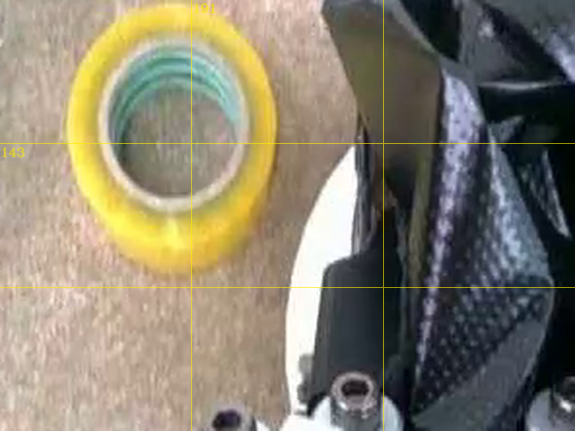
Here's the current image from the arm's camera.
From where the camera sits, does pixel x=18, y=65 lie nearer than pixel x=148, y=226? nope
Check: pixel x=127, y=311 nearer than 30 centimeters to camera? nope
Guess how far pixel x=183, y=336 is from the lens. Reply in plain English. Approximately 40.1 centimeters.
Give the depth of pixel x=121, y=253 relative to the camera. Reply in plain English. It's 41.1 centimeters away.
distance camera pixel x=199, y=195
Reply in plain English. It's about 38.3 centimeters away.
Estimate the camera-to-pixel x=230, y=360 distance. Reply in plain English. 39.9 centimeters.
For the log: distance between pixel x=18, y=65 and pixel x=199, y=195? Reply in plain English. Straight line: 14.7 centimeters.
